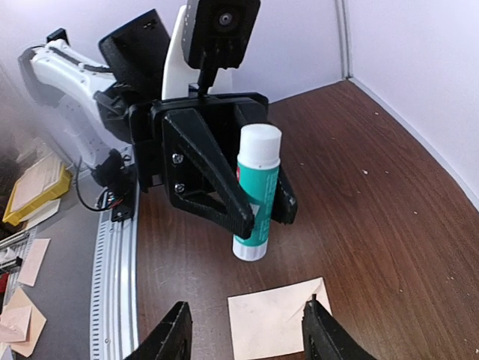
Question: Tell me the along-axis distance from the gripper's tips to the upright green-and-white stick. (in centimeters) Number only.
Answer: 3.9

Question: Along the tool's pointing axis, how far past the tip is the envelope, in centimeters? Number only.
Answer: 17.5

Question: What move in the plane normal to the approach direction makes the tool tip face the upright green-and-white stick head-on, in centimeters? Number only. Count right and down as positive.
Answer: [0.5, -3.8]

Question: gripper to the envelope: go left or go right?
Answer: right

Question: Relative to the claw's center line in the wrist camera, how far up or down is the envelope, in centimeters? Number only. Count down as positive.
Answer: 25.9

